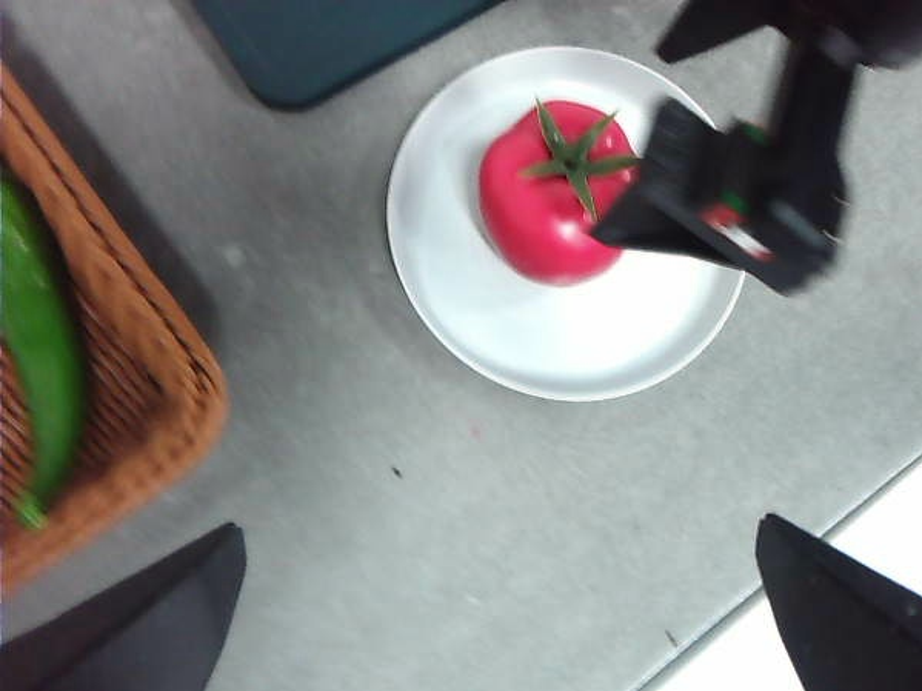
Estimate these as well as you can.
Q1. A tight bounding box around the long green pepper @ (39, 330) must grow to also include the tomato @ (539, 216). Which side edge has to be pushed outward, the left or right one?
A1. right

Q2. Would an arrow drawn from the gripper pointing toward the long green pepper @ (39, 330) aim to the right or left?
A2. left

Q3. If this image loads line by line from the top down, which of the long green pepper @ (39, 330) or the tomato @ (539, 216) appears on screen first?
A3. the tomato

Q4. Sliding the white plate @ (613, 334) straight sideways out of the frame, which way is the longer trip, left or right?
A4. left

